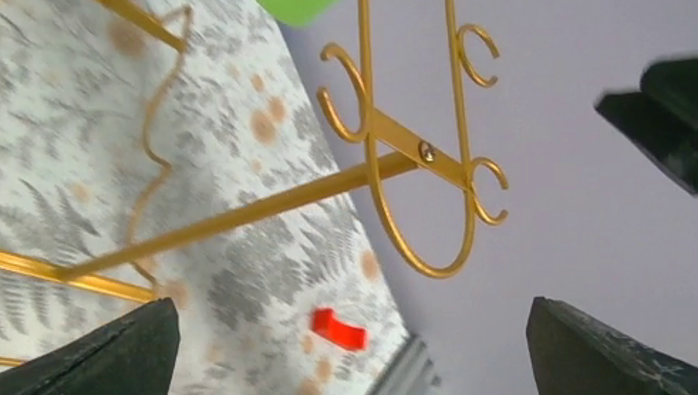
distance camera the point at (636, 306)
73 centimeters
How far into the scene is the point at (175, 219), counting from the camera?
57 centimeters
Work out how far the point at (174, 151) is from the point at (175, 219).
7 centimeters
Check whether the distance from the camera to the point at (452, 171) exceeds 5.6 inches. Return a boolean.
True
